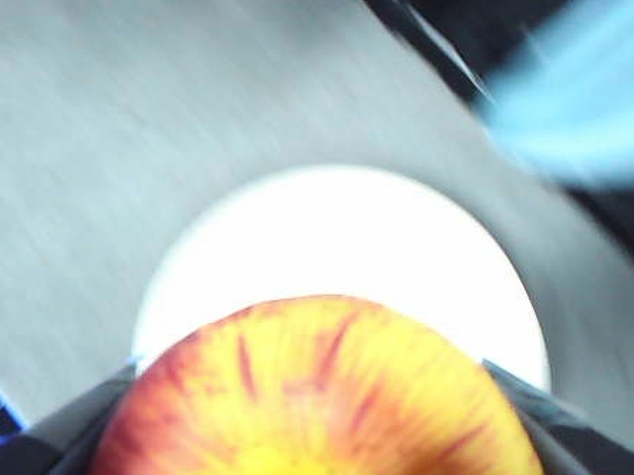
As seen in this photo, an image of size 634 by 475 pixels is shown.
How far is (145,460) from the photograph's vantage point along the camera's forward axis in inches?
3.43

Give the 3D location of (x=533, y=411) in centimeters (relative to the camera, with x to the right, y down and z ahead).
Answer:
(3.7, 3.0, 11.1)

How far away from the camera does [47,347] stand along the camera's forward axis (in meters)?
0.345

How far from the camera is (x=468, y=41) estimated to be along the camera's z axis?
0.360 meters

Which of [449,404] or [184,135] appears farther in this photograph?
[184,135]

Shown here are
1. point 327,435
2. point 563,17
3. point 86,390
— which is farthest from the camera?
point 563,17

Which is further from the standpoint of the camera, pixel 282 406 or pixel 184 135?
pixel 184 135

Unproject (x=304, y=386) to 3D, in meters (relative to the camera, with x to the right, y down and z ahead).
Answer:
(-0.002, 0.020, 0.087)

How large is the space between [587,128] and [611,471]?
0.606 ft

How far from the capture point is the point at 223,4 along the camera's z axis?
1.248 ft

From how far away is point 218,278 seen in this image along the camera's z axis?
344 millimetres

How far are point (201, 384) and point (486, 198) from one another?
0.294 metres

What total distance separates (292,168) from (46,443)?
0.912 ft

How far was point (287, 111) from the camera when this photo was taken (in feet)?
1.207

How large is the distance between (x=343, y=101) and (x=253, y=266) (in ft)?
0.354

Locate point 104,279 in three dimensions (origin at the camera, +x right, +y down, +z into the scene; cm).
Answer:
(-11.7, 2.3, 35.2)

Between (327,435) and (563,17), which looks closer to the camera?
(327,435)

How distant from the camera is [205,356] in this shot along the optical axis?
92 mm

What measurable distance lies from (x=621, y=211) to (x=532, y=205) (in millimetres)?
45

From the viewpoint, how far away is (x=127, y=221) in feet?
1.173

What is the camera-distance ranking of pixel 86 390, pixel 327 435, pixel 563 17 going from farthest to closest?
1. pixel 563 17
2. pixel 86 390
3. pixel 327 435

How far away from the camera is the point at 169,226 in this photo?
35.7cm

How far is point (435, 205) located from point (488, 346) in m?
0.078
